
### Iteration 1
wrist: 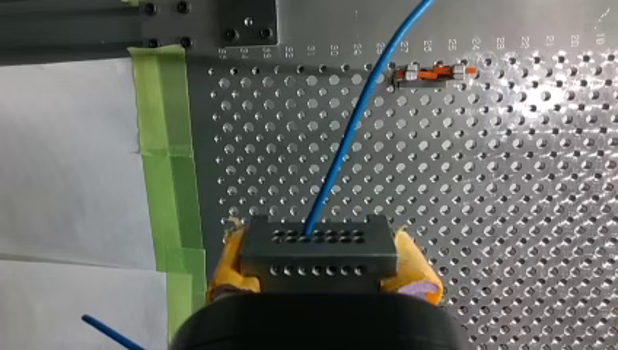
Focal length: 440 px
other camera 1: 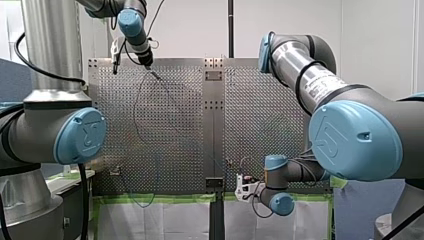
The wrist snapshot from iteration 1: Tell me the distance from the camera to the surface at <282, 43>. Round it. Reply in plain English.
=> Close to 39 cm.

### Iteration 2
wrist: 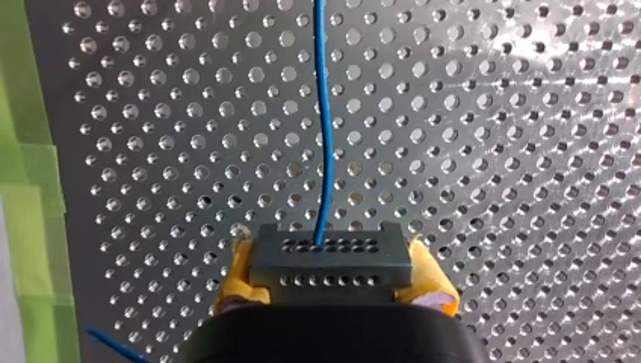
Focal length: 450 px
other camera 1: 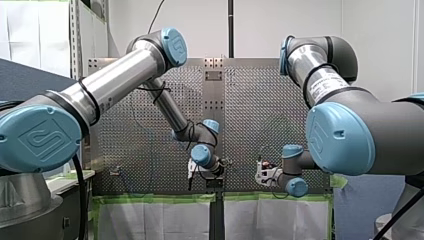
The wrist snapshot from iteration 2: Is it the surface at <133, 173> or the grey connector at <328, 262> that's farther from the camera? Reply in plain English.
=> The surface at <133, 173> is more distant.
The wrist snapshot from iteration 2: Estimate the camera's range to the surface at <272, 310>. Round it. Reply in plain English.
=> It's roughly 9 cm from the lens.
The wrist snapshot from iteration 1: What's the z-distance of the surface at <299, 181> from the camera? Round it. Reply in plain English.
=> It's 41 cm away.
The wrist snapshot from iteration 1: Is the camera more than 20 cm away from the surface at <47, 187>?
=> Yes
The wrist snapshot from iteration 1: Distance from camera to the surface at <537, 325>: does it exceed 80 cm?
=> No
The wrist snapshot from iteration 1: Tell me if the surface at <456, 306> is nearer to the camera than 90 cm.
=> Yes
